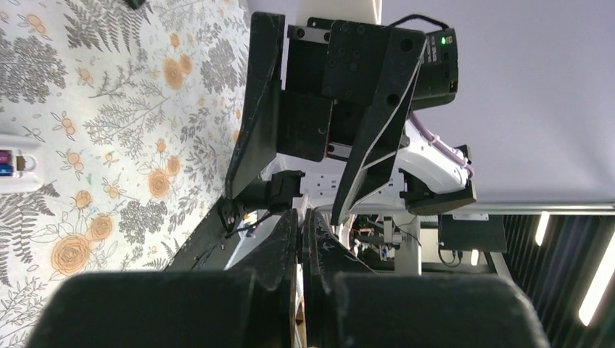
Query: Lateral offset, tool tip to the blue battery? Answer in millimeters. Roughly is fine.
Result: Should be 241mm to the left.
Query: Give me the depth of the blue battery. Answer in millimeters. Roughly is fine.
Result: 247mm, roughly.
